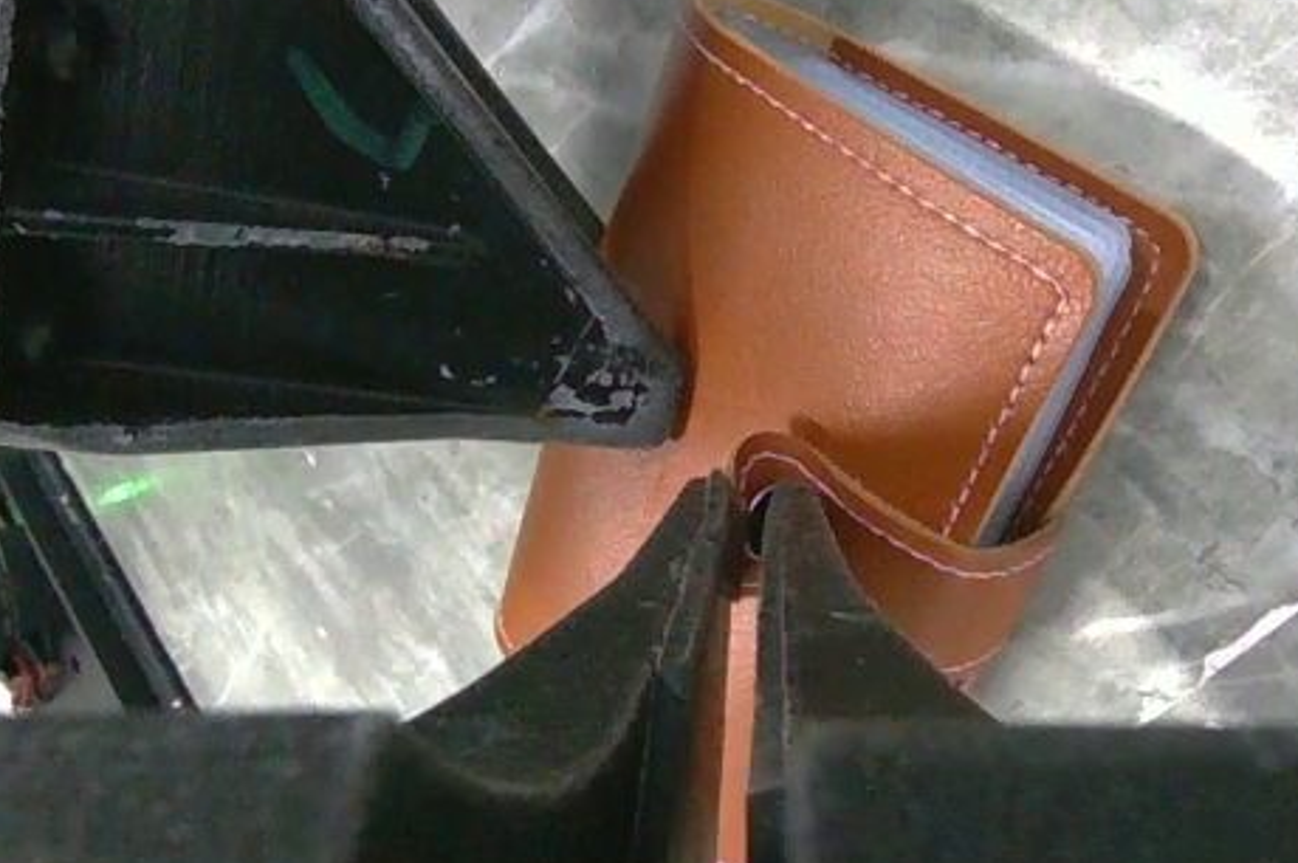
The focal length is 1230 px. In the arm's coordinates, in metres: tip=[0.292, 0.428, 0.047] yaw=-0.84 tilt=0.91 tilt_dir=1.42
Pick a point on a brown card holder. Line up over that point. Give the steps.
Brown card holder: at (870, 303)
Where the gripper would land: (909, 448)
Error right in the picture ≈ 0.014 m, ignoring height (the point only appears left of the landing spot because of the viewpoint)
Error up in the picture ≈ 0.026 m
Picture right, in the arm's axes = (cos(yaw), sin(yaw)) = (cos(-0.84), sin(-0.84)) = (0.667, -0.745)
Picture up, in the arm's axes = (-sin(yaw), cos(yaw)) = (0.745, 0.667)
Move = error right × picture right + error up × picture up = 0.014 × (0.667, -0.745) + 0.026 × (0.745, 0.667) = (0.029, 0.007) m
Target = tip + move = (0.292, 0.428) + (0.029, 0.007) = (0.321, 0.435) m
Distance to move = √(0.029² + 0.007²) = 0.030 m
Already lined up (within 0.02 m)? 0.030 ≥ 0.02, so no
